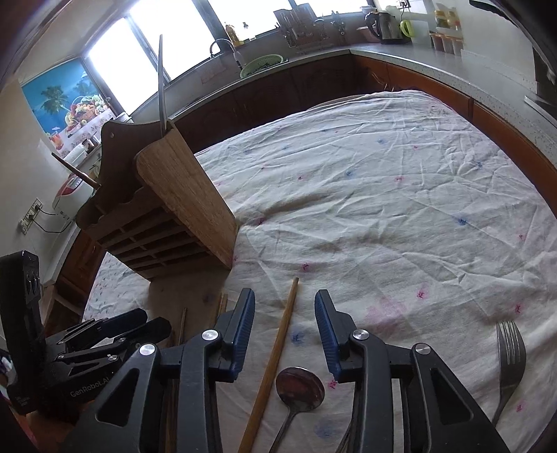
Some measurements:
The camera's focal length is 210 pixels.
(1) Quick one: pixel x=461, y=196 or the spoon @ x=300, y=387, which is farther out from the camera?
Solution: Pixel x=461, y=196
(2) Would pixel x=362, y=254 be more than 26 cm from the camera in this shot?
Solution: No
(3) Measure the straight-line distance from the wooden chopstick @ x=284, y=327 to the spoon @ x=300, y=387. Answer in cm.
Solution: 5 cm
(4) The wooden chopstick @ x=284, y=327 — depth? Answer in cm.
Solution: 15 cm
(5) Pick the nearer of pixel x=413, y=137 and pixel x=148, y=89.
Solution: Pixel x=413, y=137
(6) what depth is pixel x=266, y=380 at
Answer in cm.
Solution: 13 cm
